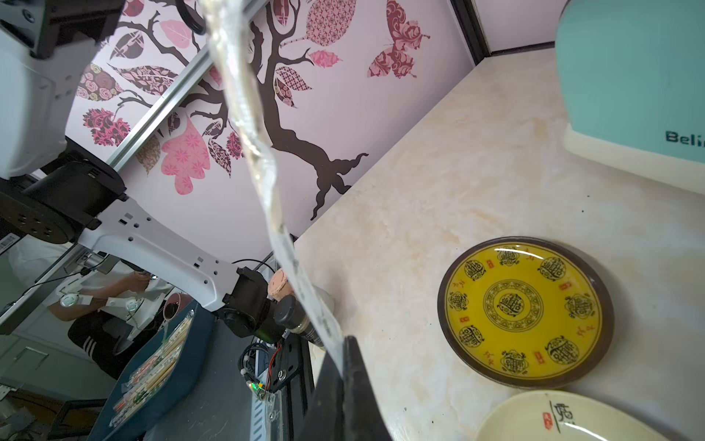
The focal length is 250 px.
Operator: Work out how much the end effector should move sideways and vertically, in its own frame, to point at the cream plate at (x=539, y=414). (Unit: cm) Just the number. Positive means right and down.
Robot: +15.9, +13.9
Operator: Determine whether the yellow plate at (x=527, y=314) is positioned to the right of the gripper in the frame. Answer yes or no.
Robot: Yes
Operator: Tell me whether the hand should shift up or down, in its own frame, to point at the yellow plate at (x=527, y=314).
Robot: down
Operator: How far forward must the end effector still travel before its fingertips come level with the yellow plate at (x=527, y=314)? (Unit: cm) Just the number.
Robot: 12.0
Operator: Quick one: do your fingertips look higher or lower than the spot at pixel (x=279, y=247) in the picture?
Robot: Lower
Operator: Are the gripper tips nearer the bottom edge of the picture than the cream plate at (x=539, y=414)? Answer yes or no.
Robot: No
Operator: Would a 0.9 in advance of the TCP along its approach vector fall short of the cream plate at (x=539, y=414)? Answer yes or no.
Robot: Yes
